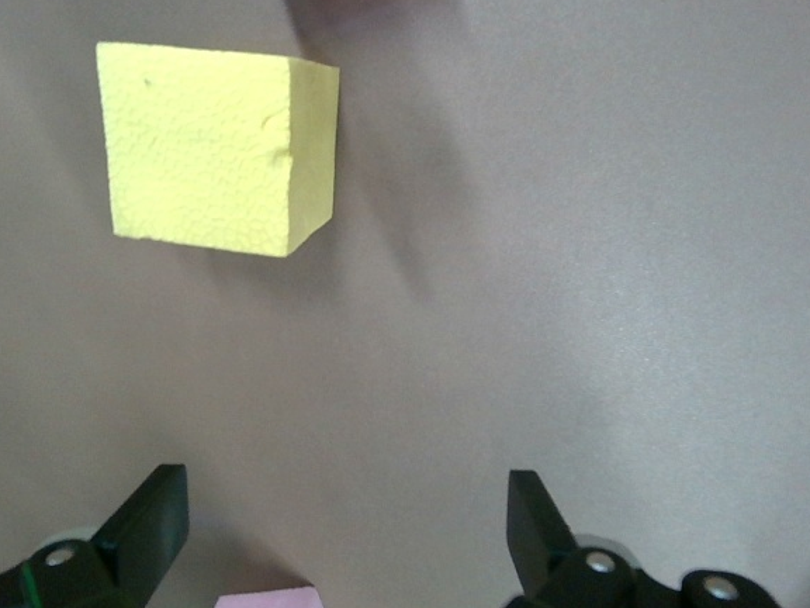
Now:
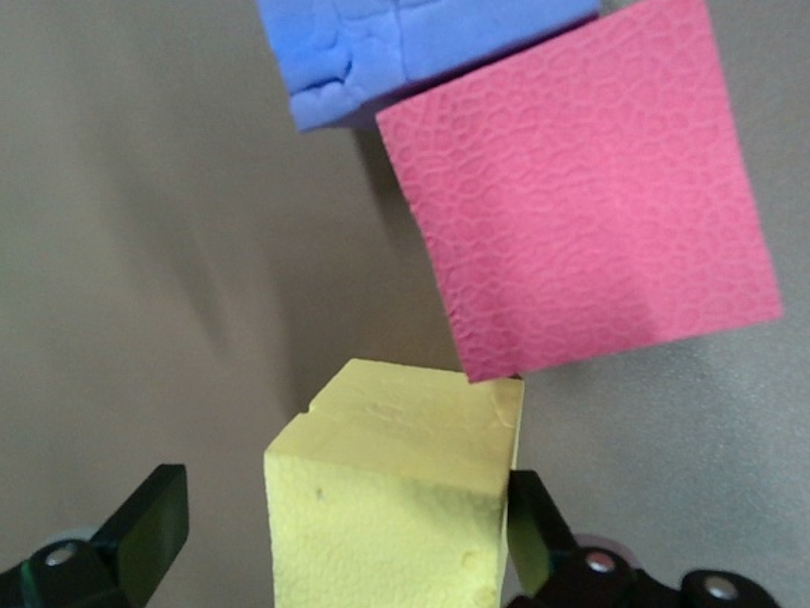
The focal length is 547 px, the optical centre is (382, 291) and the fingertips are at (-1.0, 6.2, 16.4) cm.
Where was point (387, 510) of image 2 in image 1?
[205, 90]
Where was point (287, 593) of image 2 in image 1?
[123, 195]
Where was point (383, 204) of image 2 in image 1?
out of view
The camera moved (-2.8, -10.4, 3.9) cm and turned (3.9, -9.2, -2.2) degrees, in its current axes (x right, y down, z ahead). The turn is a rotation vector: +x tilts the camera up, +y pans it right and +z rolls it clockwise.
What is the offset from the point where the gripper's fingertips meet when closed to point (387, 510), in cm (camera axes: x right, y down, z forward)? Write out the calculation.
Same point in image 1: (205, 90)
Lens distortion: small
Without the rotation = (205, 90) rotated by (-3.9, 9.2, 2.2) degrees = (307, 133)
Disparity in y = 133 - 510 = -377 px
Pixels from centre = 133 - 291 = -158 px
Depth = (focal length * move down - pixels from centre * move ahead) / disparity = (547 * (-10.4) - (-158) * 3.9) / (-377) = (-5688.8 - (-616.2)) / (-377) = -5072.6 / (-377) = 13.5 cm
Right of the camera = (x - centre x) * depth / focal length = (387 - 382) * 13.5 / 547 = 0.1 cm
Down from the camera = (y - centre y) * depth / focal length = (510 - 291) * 13.5 / 547 = 5.4 cm
From the fingertips = (right, down, depth) - fingertips = (0.1, 5.4, 13.5) - (-1.0, 6.2, 16.4) = (1.1, -0.8, -2.9) cm
Between the fingers? maybe
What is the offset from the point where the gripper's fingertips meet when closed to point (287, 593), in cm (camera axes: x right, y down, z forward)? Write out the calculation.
Same point in image 1: (123, 195)
Lens distortion: small
Without the rotation = (123, 195) rotated by (-3.9, 9.2, 2.2) degrees = (228, 230)
Disparity in y = 230 - 593 = -363 px
Pixels from centre = 230 - 291 = -61 px
Depth = (focal length * move down - pixels from centre * move ahead) / disparity = (547 * (-10.4) - (-61) * 3.9) / (-363) = (-5688.8 - (-237.9)) / (-363) = -5450.9 / (-363) = 15.0 cm
Right of the camera = (x - centre x) * depth / focal length = (287 - 382) * 15.0 / 547 = -2.6 cm
Down from the camera = (y - centre y) * depth / focal length = (593 - 291) * 15.0 / 547 = 8.3 cm
From the fingertips = (right, down, depth) - fingertips = (-2.6, 8.3, 15.0) - (-1.0, 6.2, 16.4) = (-1.6, 2.1, -1.4) cm
Between the fingers? no
